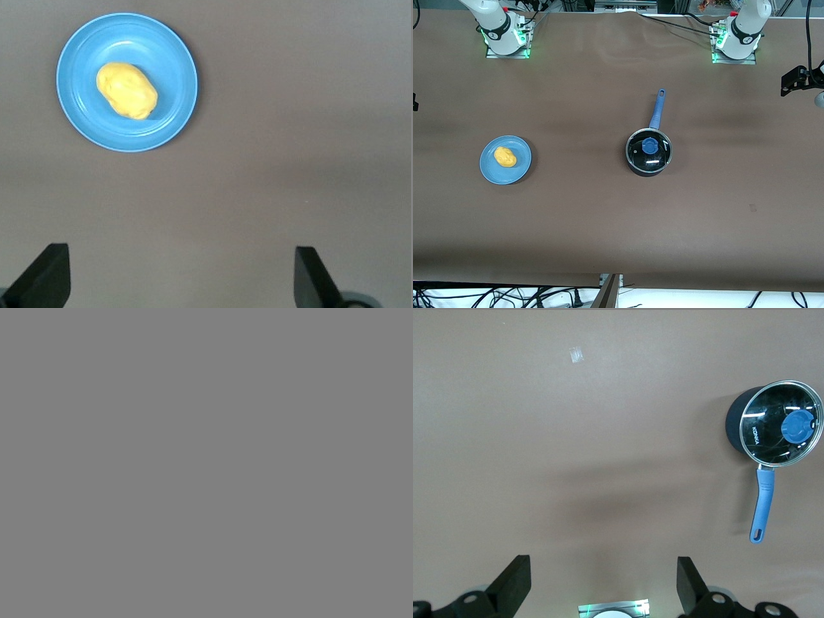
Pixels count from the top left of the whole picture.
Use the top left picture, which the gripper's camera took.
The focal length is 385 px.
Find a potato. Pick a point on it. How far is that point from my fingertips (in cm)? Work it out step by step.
Where the fingertips would meet: pixel (185, 255), depth ~ 16.4 cm
Potato: pixel (127, 88), depth ~ 50.8 cm
Forward = object depth - fingertip depth = 50.8 - 16.4 = 34.4 cm
Right of the fingertips ~ -9.9 cm
Down from the fingertips ~ -9.5 cm
Distance = sqrt(forward**2 + right**2 + down**2) = sqrt(34.4**2 + (-9.9)**2 + (-9.5)**2) = 37.0 cm
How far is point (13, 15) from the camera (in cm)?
54.1
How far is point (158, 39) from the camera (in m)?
0.536
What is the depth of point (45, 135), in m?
0.578
